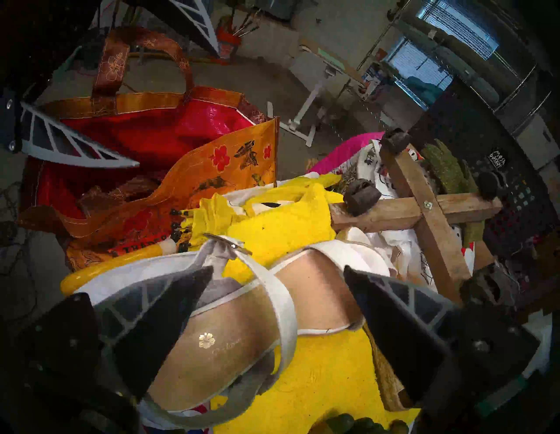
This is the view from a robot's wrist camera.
point (268, 25) z distance from camera = 100 inches
camera depth of point (207, 210) = 11 inches
point (232, 235) camera depth = 9 inches
camera range to point (302, 96) = 110 inches
point (341, 7) to point (268, 25) dist = 39 inches
depth of point (341, 7) = 88 inches
more remote of point (476, 98) and point (144, 311) = point (476, 98)
real distance point (476, 98) to point (302, 96) = 105 inches
